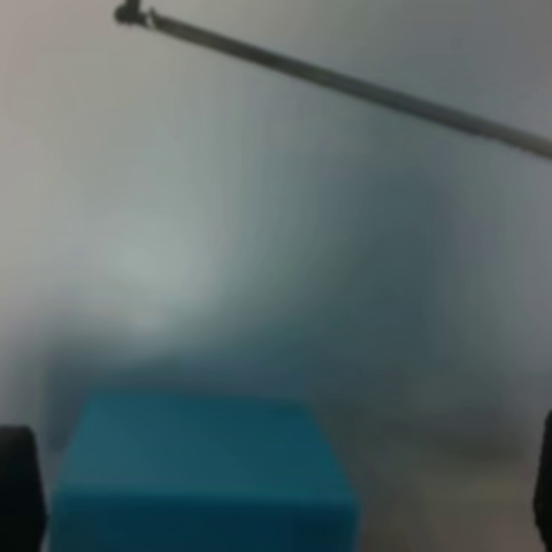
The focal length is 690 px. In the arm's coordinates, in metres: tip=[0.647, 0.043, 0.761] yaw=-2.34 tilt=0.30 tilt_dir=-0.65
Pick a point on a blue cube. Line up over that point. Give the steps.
Blue cube: pixel (238, 503)
Where the gripper would land: (280, 458)
Gap right in the picture ~ -0.006 m
Gap up in the picture ~ -0.001 m
Picture right, in the arm's axes = (cos(yaw), sin(yaw)) = (cos(-2.34), sin(-2.34)) = (-0.696, -0.718)
Picture up, in the arm's axes = (-sin(yaw), cos(yaw)) = (0.718, -0.696)
Move = gap right * picture right + gap up * picture up = -0.006 * (-0.696, -0.718) + (-0.001) * (0.718, -0.696) = (0.003, 0.005) m
Goal = tip + move = (0.647, 0.043) + (0.003, 0.005) = (0.650, 0.048) m
Length of the move = sqrt(0.003**2 + 0.005**2) = 0.006 m
Lined up before the move (within 0.02 m)? 0.006 < 0.02, so yes
